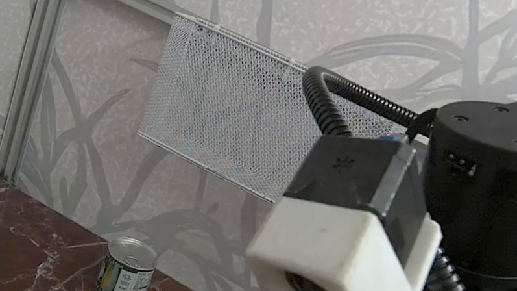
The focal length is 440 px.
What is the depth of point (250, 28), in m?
0.708
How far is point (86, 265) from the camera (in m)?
0.658
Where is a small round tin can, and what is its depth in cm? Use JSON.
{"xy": [126, 275], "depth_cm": 59.3}
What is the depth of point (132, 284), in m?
0.600
